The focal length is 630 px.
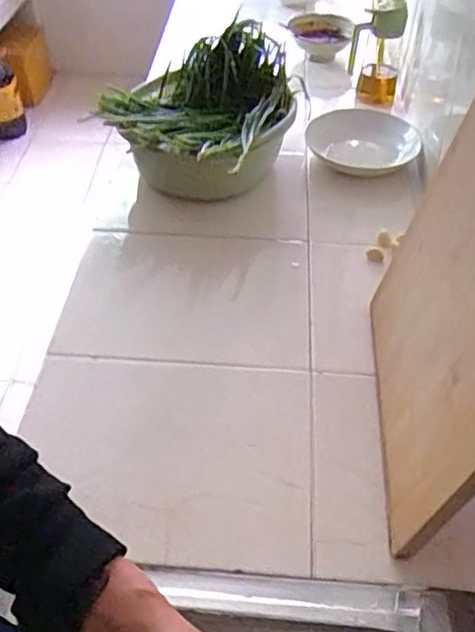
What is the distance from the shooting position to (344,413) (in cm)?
74.5

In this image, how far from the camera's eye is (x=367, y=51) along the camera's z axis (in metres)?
1.262

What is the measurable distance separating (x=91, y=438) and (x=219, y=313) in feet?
1.201

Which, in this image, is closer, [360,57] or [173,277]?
[173,277]

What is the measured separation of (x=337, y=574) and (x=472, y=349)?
258 millimetres

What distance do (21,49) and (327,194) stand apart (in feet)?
6.611

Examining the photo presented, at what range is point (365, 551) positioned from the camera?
24.83 inches

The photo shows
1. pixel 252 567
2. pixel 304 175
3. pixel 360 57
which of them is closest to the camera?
pixel 252 567

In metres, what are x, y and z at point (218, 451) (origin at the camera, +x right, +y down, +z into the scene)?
(-0.022, 0.152, 0.713)

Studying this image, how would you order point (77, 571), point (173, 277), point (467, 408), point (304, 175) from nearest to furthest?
point (77, 571) < point (467, 408) < point (173, 277) < point (304, 175)

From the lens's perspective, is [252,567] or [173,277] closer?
[252,567]

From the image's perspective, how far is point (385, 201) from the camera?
3.530 feet

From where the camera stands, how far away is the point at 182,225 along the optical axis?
1023 millimetres

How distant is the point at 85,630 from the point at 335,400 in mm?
427

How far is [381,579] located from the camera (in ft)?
2.015

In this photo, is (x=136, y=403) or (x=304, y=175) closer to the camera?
(x=136, y=403)

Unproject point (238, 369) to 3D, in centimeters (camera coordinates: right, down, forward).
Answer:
(0.1, 6.6, 77.4)

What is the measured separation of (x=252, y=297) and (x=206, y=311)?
0.077 m

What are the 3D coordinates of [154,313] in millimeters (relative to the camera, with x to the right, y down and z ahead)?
(-127, -3, 963)

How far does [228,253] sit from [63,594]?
2.196 ft

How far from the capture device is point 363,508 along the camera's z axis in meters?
0.663

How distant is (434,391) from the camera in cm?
59.4

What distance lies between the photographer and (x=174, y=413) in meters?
0.741
